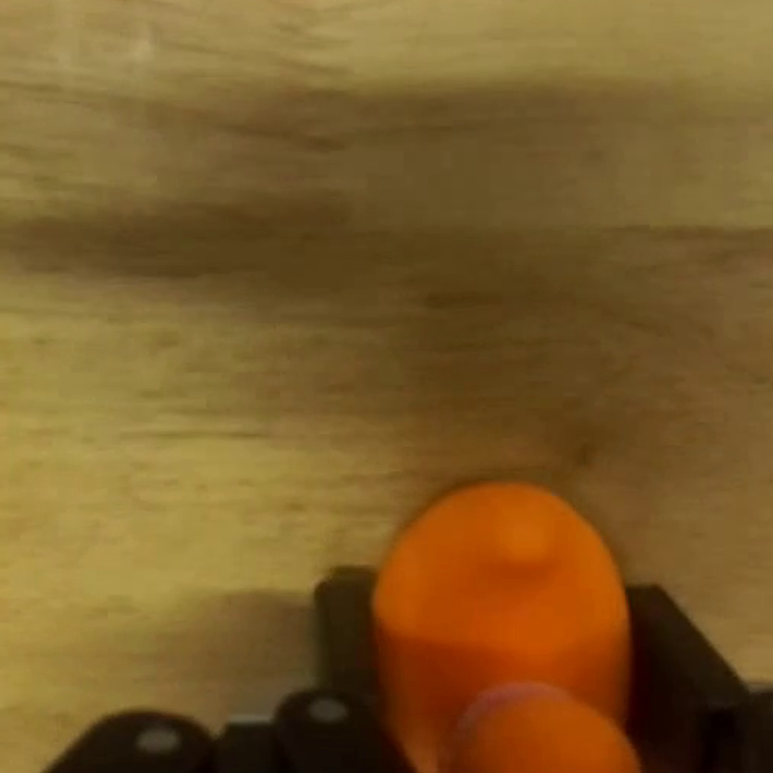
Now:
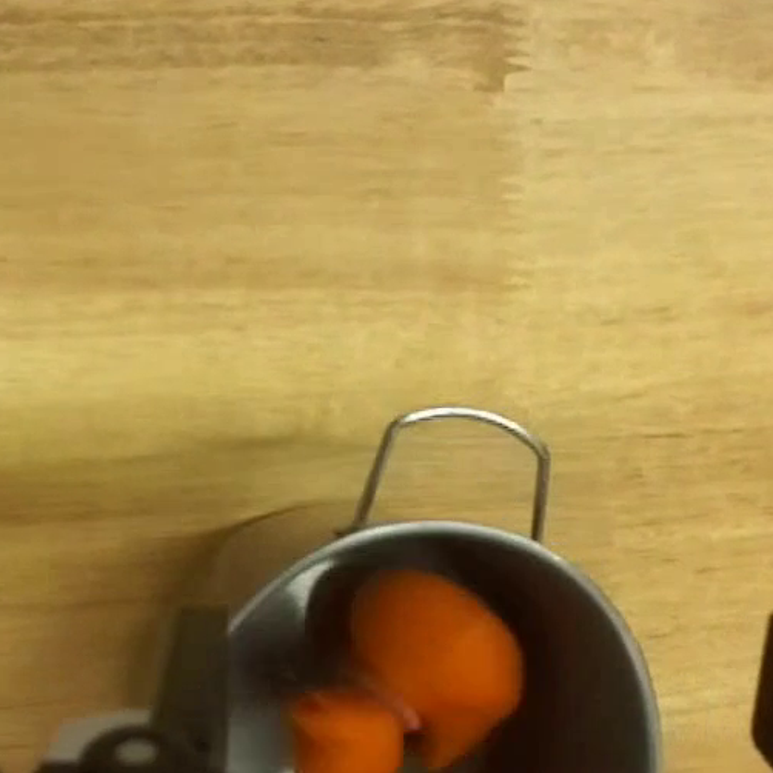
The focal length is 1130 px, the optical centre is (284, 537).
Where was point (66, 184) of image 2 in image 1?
out of view
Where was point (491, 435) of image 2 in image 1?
out of view
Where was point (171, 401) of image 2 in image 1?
out of view
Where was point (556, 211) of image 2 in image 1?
out of view
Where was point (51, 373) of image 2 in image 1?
out of view
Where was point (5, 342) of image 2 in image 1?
out of view
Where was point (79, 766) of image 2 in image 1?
on the gripper
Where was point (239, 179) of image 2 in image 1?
out of view
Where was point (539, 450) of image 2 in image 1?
out of view
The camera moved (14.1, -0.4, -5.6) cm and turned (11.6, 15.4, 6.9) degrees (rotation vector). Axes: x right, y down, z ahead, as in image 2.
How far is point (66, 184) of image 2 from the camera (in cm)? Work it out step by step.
In image 1: out of view, so can't triangulate
Depth ≈ 23.7 cm
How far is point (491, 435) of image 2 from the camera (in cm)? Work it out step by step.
In image 1: out of view, so can't triangulate
Depth ≈ 26.7 cm
